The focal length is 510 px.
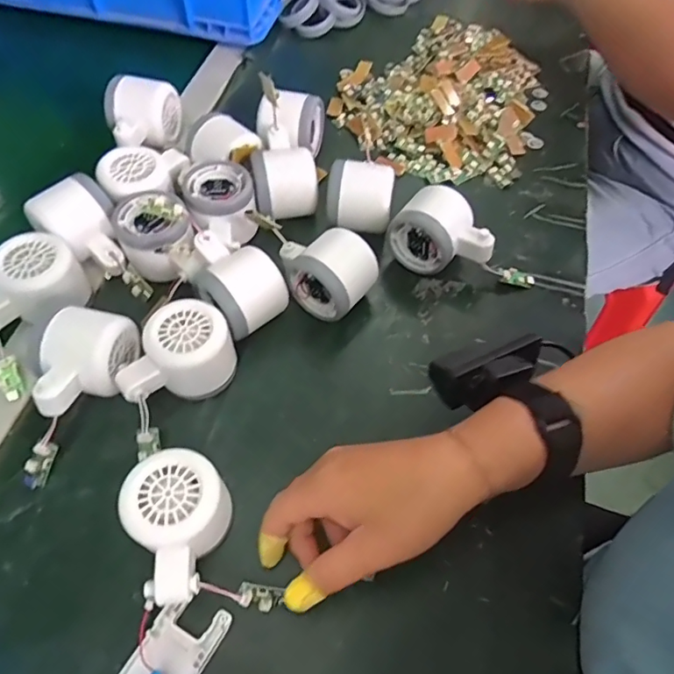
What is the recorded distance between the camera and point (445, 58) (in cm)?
61.2

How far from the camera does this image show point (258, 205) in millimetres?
451

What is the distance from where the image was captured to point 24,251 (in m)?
0.39

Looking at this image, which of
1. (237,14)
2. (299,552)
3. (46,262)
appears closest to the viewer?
(299,552)

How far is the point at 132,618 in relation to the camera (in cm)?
30.3

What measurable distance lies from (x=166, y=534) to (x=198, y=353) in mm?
122

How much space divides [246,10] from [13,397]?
48.6 centimetres

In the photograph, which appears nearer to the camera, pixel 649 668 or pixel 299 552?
pixel 649 668

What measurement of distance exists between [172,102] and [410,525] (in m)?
0.46

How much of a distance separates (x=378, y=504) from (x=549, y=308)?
0.861 feet

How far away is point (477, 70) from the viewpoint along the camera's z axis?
1.962 feet

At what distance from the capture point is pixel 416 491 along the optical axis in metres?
0.26

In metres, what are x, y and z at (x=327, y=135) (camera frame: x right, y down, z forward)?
(-0.010, -0.209, 0.549)

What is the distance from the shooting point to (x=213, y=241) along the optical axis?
15.90 inches

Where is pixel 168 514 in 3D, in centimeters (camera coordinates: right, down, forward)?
(-9.6, 10.3, 28.7)

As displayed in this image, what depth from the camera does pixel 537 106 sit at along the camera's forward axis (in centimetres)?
58.5

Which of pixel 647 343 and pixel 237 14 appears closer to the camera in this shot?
pixel 647 343

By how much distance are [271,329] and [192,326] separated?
75mm

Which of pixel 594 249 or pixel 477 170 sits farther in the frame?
pixel 594 249

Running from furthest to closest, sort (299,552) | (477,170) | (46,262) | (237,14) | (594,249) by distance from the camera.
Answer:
1. (594,249)
2. (237,14)
3. (477,170)
4. (46,262)
5. (299,552)

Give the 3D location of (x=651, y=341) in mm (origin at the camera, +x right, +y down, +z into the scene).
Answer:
(199, 4, 319)

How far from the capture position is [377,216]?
1.466ft

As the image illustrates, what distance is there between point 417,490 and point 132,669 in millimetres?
194
